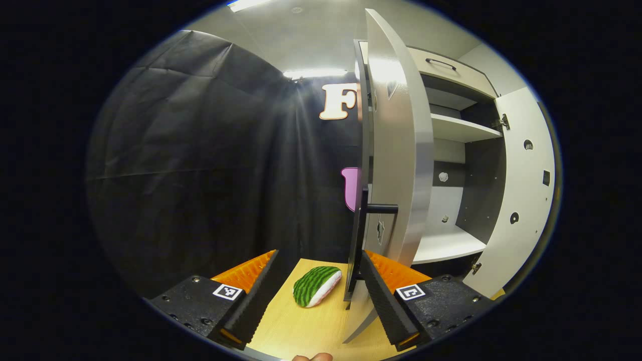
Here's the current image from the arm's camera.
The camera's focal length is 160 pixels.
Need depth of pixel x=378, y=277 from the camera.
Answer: around 8.7 centimeters
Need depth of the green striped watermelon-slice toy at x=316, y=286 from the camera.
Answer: around 43.5 centimeters
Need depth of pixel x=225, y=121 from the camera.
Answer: around 47.2 centimeters
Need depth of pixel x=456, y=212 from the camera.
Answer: around 52.6 centimeters
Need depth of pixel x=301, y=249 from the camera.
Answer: around 107.4 centimeters
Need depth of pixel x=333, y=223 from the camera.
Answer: around 98.9 centimeters
